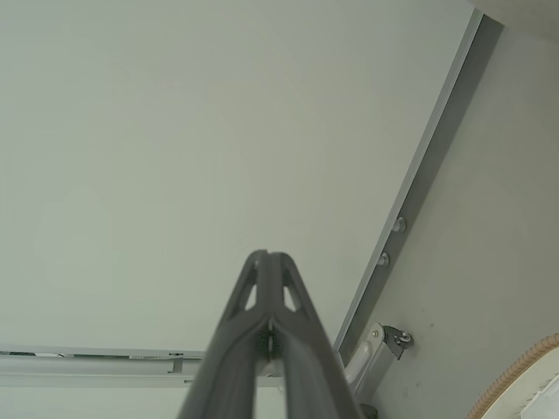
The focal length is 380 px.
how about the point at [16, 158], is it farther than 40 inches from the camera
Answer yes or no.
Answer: no
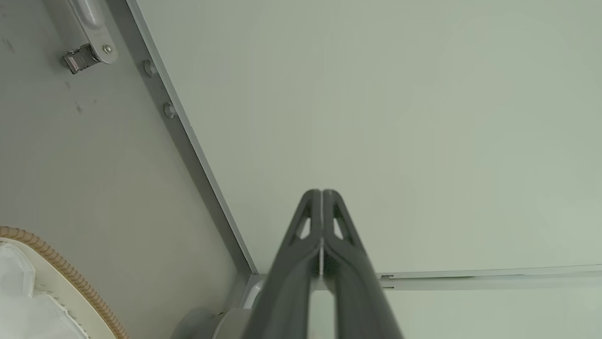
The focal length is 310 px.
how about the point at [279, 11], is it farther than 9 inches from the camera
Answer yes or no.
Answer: yes
